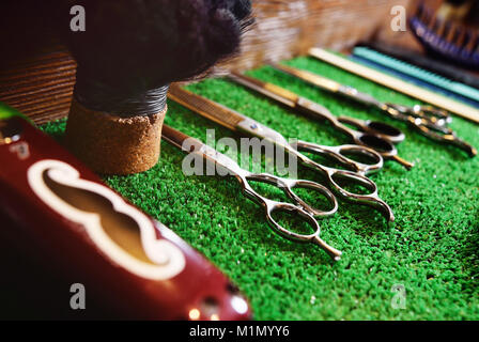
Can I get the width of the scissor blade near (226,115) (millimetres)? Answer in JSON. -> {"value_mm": 11}
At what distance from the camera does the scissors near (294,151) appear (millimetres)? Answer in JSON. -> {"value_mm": 366}
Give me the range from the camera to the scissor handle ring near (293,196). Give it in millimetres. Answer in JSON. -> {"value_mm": 331}
